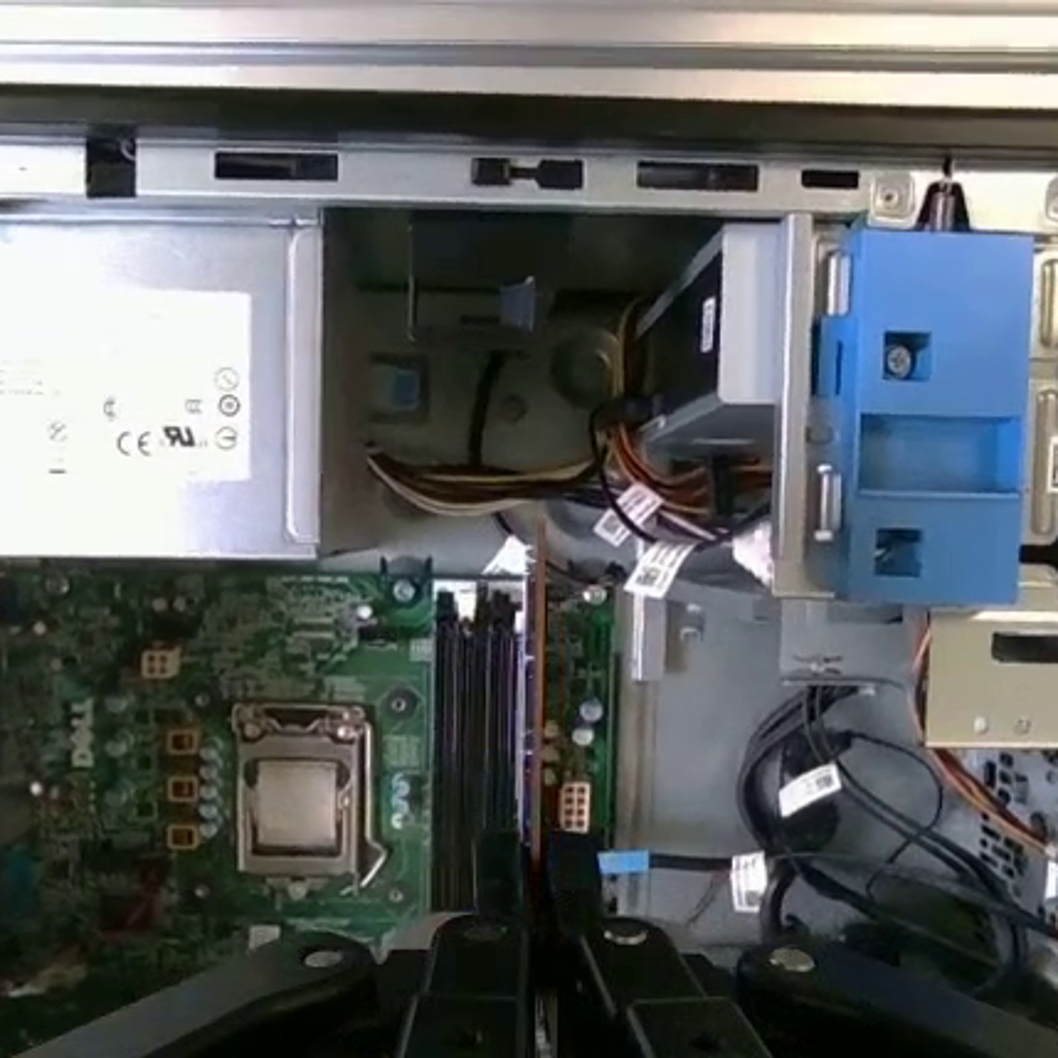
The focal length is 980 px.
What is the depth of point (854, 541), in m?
0.216
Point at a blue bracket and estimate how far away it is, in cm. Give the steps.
Pixel: (926, 358)
Edges: (913, 602), (929, 232)
Size in pixels = sqrt((929 - 913)**2 + (602 - 232)**2) = 370 px
Actual size ~ 8.1 cm
Distance from the camera = focal length * actual size / size in pixels = 980 * 8.1 / 370 = 21.5 cm
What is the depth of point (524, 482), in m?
0.370
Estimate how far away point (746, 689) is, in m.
0.392
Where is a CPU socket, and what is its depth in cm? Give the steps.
Pixel: (304, 802)
Edges: (305, 706), (311, 876)
Size in pixels = sqrt((311 - 305)**2 + (876 - 706)**2) = 170 px
Actual size ~ 6.6 cm
Distance from the camera = focal length * actual size / size in pixels = 980 * 6.6 / 170 = 38.0 cm
